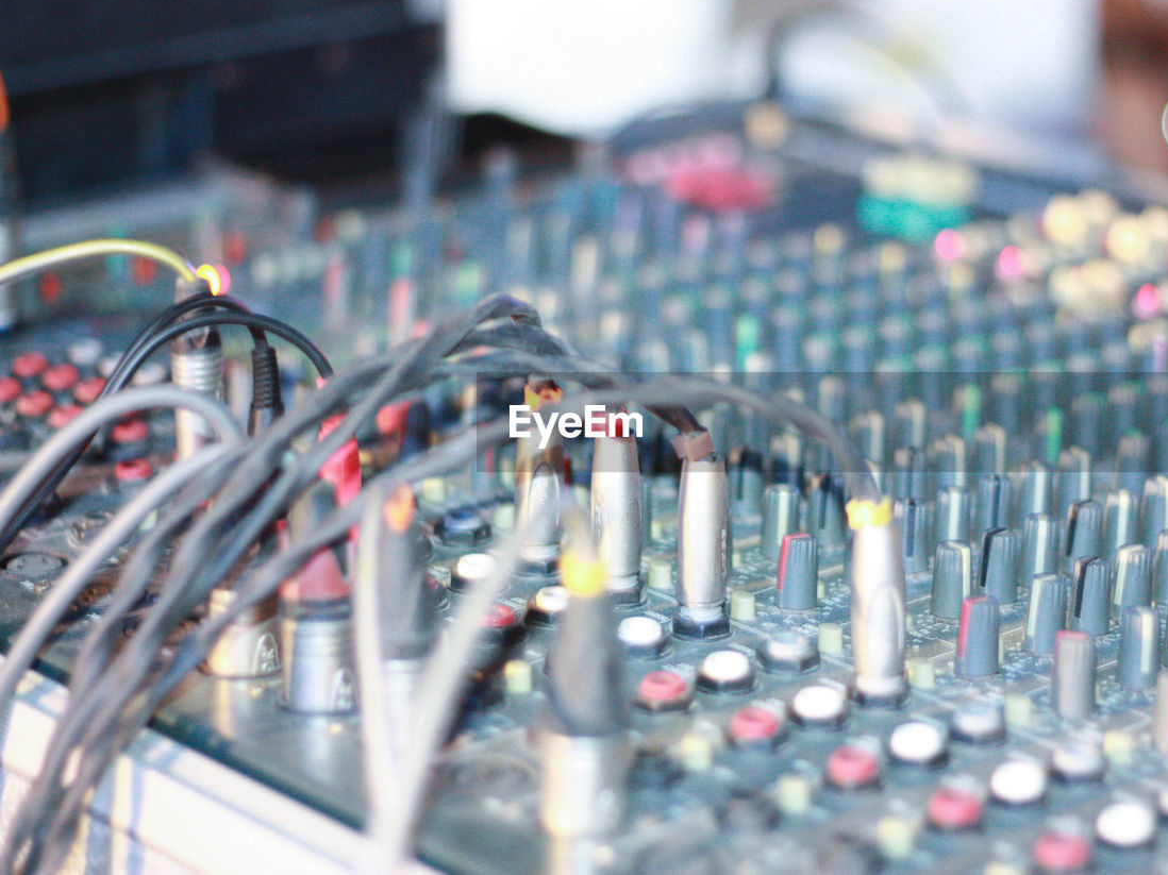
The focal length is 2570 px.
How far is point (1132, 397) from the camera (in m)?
0.718
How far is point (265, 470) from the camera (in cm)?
55.6
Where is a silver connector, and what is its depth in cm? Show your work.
Location: (877, 600)
Endpoints: (871, 501), (881, 700)
Apparent size = √((881 - 871)² + (700 - 501)²) = 199 px
Actual size ≈ 4.3 cm
Depth = focal length × actual size / apparent size = 2570 × 4.3 / 199 = 55.5 cm
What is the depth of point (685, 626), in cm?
59.2
